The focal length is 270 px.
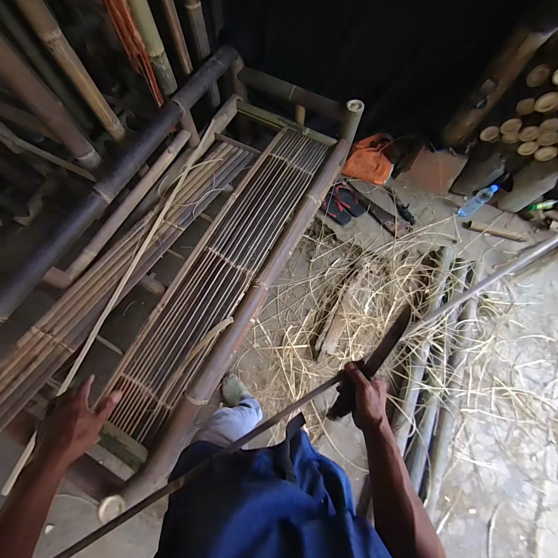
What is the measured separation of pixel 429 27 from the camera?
1.192 m

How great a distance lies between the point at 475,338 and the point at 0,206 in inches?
91.98

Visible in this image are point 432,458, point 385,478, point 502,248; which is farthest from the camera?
point 502,248

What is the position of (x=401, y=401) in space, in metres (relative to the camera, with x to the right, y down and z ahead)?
(0.517, 0.513, 1.116)

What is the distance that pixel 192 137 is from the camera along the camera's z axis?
3.754ft

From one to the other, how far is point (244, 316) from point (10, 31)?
1428 millimetres

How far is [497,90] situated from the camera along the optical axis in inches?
42.50

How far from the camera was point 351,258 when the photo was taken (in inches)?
55.41

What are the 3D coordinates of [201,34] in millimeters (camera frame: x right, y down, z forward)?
(-296, -933, 1013)

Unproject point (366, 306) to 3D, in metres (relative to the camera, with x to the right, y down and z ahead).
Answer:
(0.432, 0.138, 1.307)

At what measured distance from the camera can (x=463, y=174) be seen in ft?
4.511

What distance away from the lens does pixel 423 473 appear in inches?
39.55

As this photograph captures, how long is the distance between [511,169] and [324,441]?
1.599 m

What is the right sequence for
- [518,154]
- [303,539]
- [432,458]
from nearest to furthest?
[303,539]
[432,458]
[518,154]

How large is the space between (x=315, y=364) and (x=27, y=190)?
1743 millimetres

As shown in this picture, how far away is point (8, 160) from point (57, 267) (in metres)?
0.740

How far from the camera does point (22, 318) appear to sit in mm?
1141

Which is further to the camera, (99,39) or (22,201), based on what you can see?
(22,201)

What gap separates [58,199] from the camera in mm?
1413

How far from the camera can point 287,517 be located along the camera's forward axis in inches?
12.28

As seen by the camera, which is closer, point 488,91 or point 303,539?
point 303,539

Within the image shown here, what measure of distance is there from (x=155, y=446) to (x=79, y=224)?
792 millimetres
